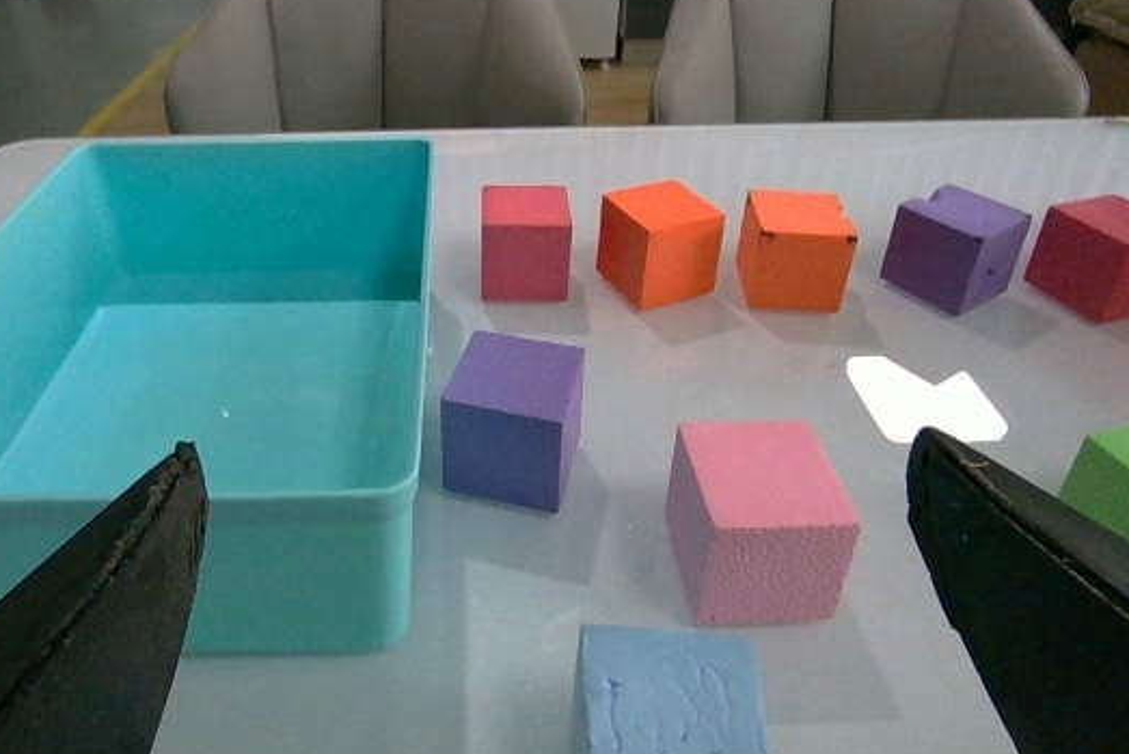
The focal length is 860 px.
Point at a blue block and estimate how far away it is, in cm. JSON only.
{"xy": [674, 696], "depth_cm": 27.6}
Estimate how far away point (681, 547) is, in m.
0.387
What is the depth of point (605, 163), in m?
0.807
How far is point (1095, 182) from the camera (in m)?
0.752
